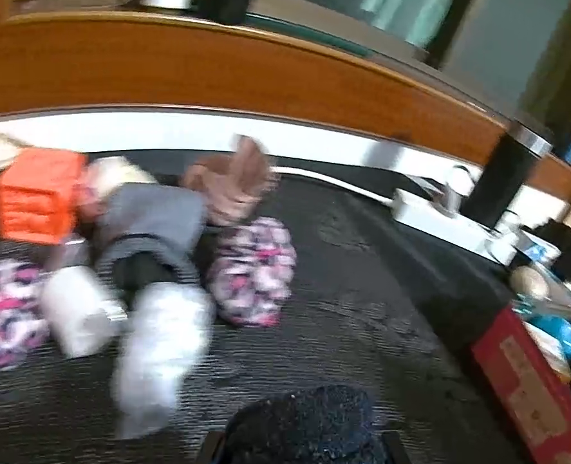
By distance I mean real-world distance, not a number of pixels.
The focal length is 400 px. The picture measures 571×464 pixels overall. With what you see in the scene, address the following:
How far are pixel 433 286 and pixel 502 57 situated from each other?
78.6 cm

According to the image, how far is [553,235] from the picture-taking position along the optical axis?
79.8cm

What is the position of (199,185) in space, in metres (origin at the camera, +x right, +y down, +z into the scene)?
(-0.072, -0.041, 0.332)

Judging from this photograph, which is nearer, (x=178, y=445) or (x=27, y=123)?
(x=178, y=445)

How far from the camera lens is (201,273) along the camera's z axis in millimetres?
286

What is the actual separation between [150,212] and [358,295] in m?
0.178

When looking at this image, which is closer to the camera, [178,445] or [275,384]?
[178,445]

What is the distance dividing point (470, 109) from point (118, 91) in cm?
59.4

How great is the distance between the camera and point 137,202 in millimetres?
248

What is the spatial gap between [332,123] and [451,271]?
10.91 inches

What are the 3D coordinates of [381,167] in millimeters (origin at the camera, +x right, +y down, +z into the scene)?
(162, -116, 670)

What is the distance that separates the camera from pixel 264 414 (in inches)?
4.03

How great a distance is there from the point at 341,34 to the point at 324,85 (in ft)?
0.462

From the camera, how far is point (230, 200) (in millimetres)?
326

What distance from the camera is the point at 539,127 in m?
1.005

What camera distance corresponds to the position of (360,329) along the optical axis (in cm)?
28.5

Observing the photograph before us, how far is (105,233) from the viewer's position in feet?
0.778

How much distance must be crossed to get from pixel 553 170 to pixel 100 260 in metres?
1.164

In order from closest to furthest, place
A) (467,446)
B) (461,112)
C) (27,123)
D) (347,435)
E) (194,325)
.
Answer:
(347,435) → (194,325) → (467,446) → (27,123) → (461,112)

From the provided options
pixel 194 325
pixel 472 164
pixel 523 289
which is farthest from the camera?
pixel 472 164

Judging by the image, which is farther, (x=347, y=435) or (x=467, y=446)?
(x=467, y=446)

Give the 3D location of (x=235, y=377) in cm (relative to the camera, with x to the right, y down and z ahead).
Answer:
(-2.9, 8.2, 21.5)

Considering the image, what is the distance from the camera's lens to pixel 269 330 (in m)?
0.256
